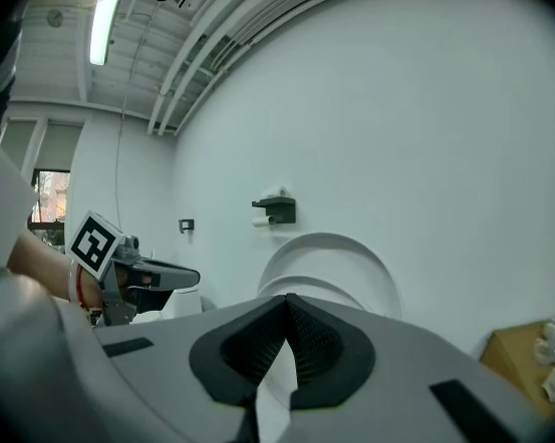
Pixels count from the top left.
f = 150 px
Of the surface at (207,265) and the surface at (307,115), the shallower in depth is the surface at (307,115).
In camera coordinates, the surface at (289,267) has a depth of 15.1 inches.
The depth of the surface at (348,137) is 18.1 inches.
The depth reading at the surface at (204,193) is 46.7 inches.
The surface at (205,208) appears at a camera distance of 45.7 inches.
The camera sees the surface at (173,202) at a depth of 74.0 inches.
